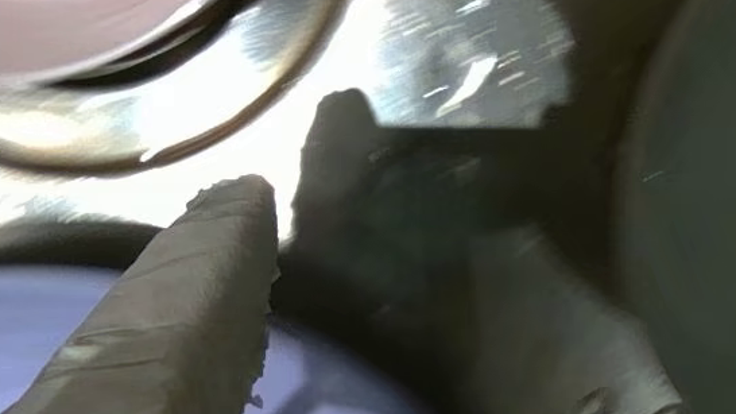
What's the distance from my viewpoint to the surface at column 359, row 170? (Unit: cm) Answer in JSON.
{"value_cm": 19.0}
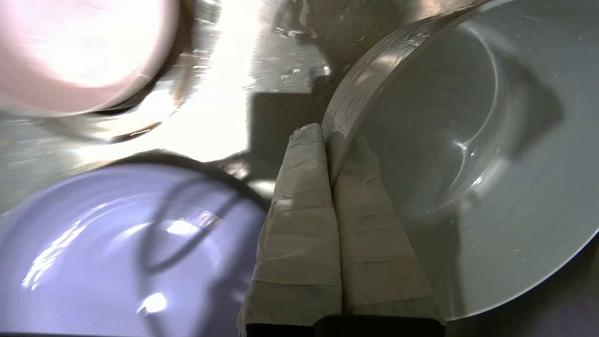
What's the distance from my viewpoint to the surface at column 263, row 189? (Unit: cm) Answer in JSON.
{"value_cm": 25.5}
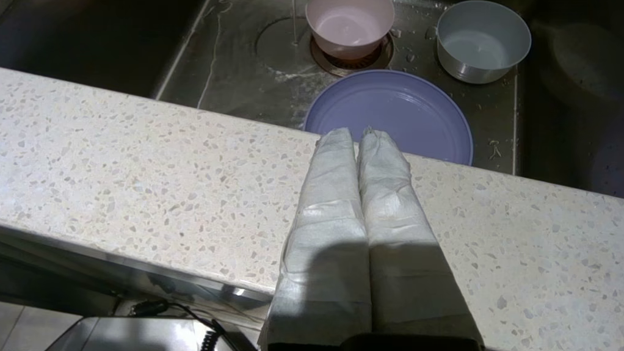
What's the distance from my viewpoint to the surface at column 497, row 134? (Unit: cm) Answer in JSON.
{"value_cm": 51.0}
